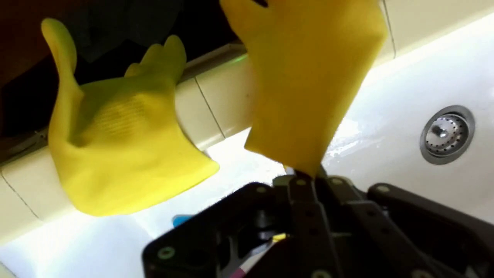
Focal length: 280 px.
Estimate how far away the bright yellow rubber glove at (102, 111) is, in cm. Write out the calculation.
Real span ≈ 9.2 cm
Edges: (49, 127), (174, 90)
Span in pixels = √((174 − 49)² + (127 − 90)²) = 130 px
Depth = focal length × real span / span in pixels = 280 × 9.2 / 130 = 19.8 cm
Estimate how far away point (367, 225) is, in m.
0.091
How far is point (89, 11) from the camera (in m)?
0.859
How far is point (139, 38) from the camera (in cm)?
89.1
